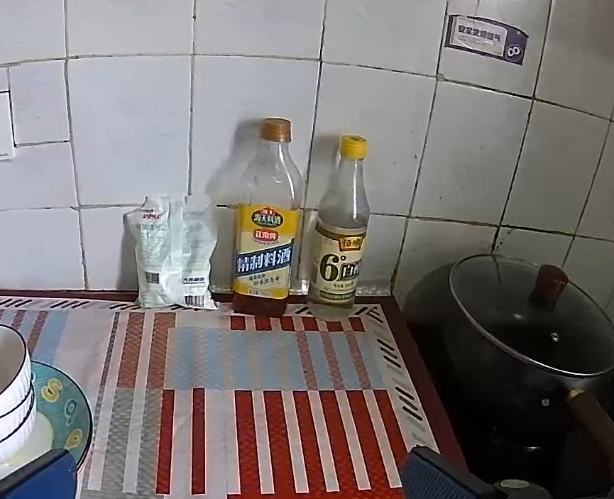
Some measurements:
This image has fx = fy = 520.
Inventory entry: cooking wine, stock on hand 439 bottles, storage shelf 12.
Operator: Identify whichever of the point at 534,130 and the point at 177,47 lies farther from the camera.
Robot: The point at 534,130 is further away.
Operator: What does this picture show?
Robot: A table with a striped covering holds a white packet, two bottles and some dishes by a white tiled wall, with a dark lidded pot to the right.
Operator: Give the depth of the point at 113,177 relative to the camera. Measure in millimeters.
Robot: 644 mm, roughly.
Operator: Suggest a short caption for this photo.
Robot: Kitchen corner with seasonings
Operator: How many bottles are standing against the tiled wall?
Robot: There are two bottles.
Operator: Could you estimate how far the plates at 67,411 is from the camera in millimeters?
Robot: I'd estimate 465 mm.
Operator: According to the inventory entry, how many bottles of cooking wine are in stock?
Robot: The entry lists 439 bottles of cooking wine in stock.
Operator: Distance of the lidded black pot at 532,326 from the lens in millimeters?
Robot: I'd say 590 mm.
